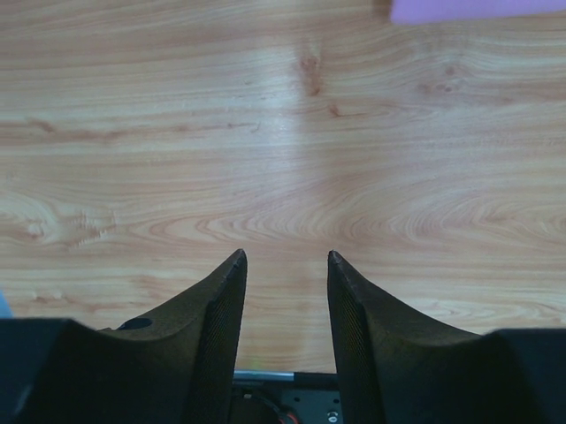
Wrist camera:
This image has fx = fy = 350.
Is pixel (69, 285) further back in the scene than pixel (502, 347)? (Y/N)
Y.
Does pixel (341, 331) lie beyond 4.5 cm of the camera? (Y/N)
Y.
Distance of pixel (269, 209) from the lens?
The depth is 27.8 cm.
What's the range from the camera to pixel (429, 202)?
Maybe 26.1 cm.
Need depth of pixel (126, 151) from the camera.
Close to 26.9 cm.
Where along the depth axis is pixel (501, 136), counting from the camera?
23.5 cm from the camera.
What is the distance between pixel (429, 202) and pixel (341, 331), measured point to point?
Around 18.4 cm, point to point.
